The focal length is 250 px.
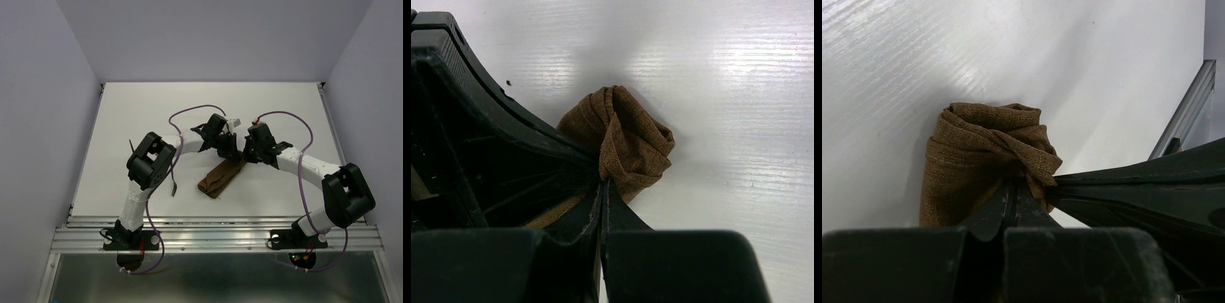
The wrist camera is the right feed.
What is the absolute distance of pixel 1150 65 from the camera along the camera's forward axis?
1.004 feet

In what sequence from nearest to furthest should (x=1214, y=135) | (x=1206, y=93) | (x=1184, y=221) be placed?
(x=1184, y=221), (x=1206, y=93), (x=1214, y=135)

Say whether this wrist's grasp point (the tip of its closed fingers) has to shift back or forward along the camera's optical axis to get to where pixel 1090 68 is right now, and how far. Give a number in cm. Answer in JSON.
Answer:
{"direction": "forward", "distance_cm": 7.1}

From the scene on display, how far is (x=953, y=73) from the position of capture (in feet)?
0.44

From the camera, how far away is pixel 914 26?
4.57 inches

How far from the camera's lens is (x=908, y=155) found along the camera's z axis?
5.08 inches

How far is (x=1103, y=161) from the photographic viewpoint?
0.28 meters

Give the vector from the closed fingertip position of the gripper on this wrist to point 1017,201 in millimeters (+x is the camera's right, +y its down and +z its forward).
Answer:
(3, 3, -46)

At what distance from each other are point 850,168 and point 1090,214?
11.5 centimetres

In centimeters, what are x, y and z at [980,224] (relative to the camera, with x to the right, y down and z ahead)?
(-1.4, 2.2, 7.9)

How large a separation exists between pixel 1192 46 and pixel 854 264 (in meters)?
0.51

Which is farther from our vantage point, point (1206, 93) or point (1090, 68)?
point (1206, 93)

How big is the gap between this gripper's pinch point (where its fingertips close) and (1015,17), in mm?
103

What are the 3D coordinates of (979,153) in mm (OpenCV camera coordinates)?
(-23, -1, 121)

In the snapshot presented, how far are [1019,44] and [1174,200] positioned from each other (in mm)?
128

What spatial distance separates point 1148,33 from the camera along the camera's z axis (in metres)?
0.28

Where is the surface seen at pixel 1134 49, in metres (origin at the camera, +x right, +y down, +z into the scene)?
(0.120, -0.116, 0.268)

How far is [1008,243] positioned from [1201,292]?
0.12m

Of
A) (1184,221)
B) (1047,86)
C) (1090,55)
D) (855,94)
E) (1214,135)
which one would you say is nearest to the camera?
(1184,221)

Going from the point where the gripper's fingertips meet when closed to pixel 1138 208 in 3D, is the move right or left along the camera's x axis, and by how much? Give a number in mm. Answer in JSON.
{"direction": "right", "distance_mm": 52}

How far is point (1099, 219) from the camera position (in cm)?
12.0

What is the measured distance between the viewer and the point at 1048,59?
182 mm

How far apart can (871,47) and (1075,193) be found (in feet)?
0.37

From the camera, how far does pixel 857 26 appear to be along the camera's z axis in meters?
0.10

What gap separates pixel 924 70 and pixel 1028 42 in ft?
0.24

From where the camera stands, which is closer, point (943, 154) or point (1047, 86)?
point (943, 154)
